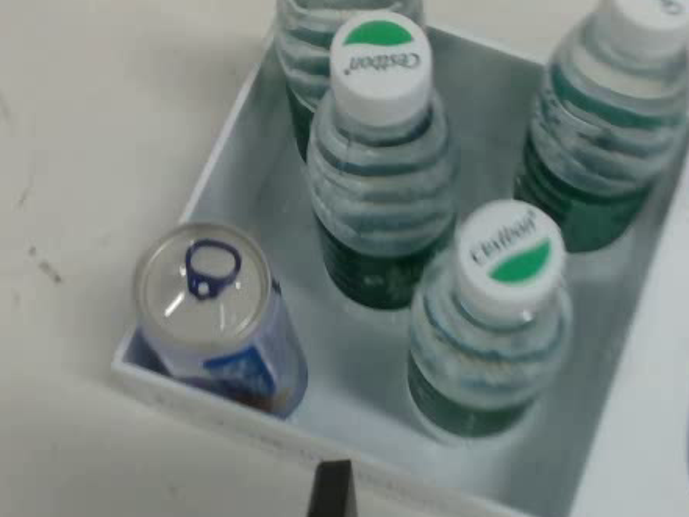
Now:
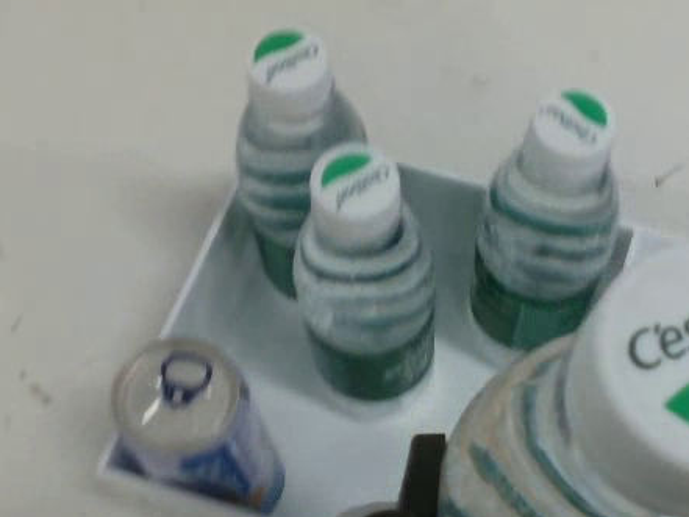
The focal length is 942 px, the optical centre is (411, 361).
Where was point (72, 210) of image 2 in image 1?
[83, 73]
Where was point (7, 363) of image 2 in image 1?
[15, 238]
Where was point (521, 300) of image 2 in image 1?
[573, 196]
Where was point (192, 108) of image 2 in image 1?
out of view
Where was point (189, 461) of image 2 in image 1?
[213, 361]
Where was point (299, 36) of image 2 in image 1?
out of view
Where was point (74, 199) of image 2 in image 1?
[85, 61]
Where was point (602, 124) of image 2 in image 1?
out of view
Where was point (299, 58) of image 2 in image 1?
out of view
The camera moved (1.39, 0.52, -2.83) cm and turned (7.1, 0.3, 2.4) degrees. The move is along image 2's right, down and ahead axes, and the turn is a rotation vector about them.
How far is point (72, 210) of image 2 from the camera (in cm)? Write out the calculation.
Match in image 1: (83, 73)
Lens distortion: small
Without the rotation = (83, 73) rotated by (-7.1, -0.3, -2.4) degrees = (78, 210)
Parallax in x = 78 - 72 = 6 px, too small to triangulate
Depth by eye ≈ 55.0 cm
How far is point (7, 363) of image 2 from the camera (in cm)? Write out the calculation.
Match in image 1: (15, 238)
Lens distortion: small
Without the rotation = (15, 238) rotated by (-7.1, -0.3, -2.4) degrees = (10, 372)
Parallax in y = 372 - 363 = 9 px, too small to triangulate
Depth by eye ≈ 51.1 cm
